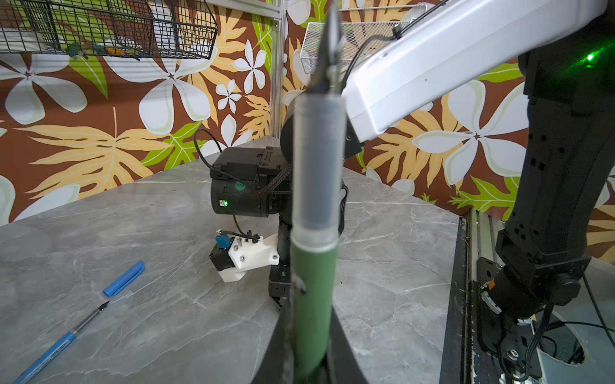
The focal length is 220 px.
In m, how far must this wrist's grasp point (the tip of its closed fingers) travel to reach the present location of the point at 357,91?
0.150

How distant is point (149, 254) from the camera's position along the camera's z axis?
377mm

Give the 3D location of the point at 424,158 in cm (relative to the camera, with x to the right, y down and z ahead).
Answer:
(35.0, -8.5, 63.5)

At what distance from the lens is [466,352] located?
1.031 ft

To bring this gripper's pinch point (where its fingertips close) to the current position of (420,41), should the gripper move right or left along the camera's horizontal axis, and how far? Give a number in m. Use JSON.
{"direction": "right", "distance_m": 0.084}

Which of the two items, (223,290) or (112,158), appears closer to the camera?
(223,290)

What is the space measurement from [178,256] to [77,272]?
14.0cm

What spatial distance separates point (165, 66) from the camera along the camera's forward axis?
0.511m

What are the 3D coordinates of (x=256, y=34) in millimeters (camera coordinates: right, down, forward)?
(-157, -461, 682)

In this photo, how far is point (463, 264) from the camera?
1.468 ft

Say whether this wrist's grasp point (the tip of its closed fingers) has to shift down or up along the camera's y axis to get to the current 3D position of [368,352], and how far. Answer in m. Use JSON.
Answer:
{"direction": "down", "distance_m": 0.160}

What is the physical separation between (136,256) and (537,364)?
0.632 meters

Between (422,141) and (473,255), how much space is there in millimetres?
306

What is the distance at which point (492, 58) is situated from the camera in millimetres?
158

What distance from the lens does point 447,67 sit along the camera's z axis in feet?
0.532

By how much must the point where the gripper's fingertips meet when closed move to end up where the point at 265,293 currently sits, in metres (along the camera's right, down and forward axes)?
(-0.065, 0.106, 0.251)

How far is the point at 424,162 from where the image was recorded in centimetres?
64.0

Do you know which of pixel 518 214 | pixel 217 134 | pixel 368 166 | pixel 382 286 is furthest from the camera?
pixel 368 166

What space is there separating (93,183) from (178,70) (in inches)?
12.37

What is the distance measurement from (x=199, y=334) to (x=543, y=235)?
0.451 metres

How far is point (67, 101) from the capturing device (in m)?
0.402

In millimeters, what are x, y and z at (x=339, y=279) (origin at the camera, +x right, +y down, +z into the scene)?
(59, 150, 384)

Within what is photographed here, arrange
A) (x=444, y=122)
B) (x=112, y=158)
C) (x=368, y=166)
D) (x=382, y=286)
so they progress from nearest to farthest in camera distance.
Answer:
(x=382, y=286) < (x=112, y=158) < (x=444, y=122) < (x=368, y=166)

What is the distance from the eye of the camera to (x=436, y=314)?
0.354 m

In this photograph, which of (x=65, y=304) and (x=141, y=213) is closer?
(x=65, y=304)

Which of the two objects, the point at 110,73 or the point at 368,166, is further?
the point at 368,166

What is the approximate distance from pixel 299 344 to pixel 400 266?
41.9cm
